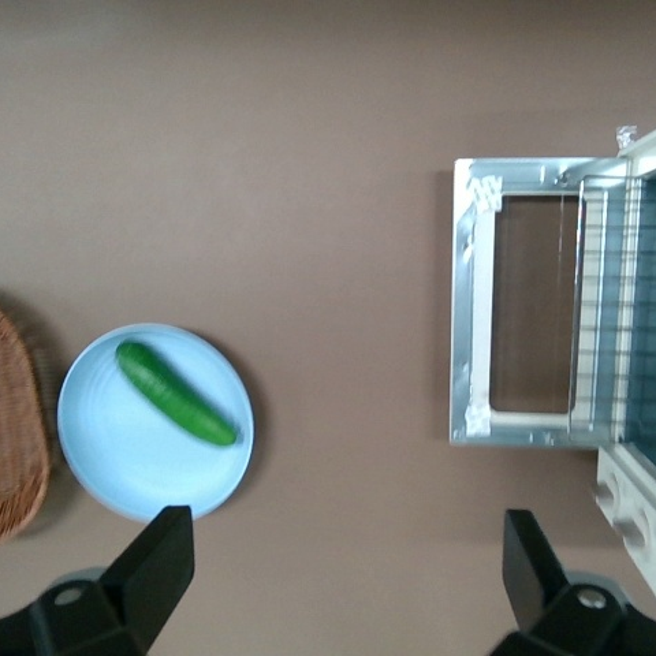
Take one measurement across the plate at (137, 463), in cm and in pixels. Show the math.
Actual size: about 22.4 cm
Opposite edges: (58, 422), (253, 422)
Apparent size = 253 - 58 = 195 px
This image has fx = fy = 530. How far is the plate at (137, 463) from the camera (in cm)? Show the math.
Depth = focal length * actual size / apparent size = 530 * 22.4 / 195 = 60.9 cm
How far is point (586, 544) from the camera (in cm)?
59.7
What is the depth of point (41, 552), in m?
0.645
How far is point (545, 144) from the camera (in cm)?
54.2
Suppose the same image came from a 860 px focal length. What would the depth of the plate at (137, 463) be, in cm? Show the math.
Depth = focal length * actual size / apparent size = 860 * 22.4 / 195 = 98.8 cm
